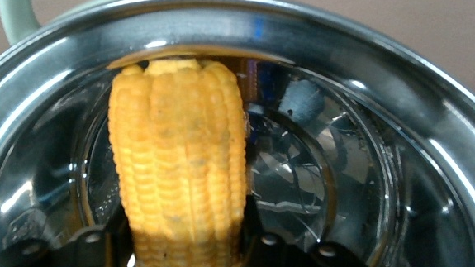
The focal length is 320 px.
Query: Say whether the pot at pixel (362, 143) is left of the gripper.
Result: no
Query: pointing at the corn at pixel (176, 125): required horizontal and vertical move
Result: The offset is 0.2 centimeters left and 5.6 centimeters up.
Query: Determine the vertical component, in the gripper camera image, of the pot at pixel (362, 143)'s offset from the gripper's pointing line.
Result: About 3.5 centimeters up.
Query: Compute the depth of the pot at pixel (362, 143) in camera coordinates.
Result: About 16.3 centimeters from the camera.
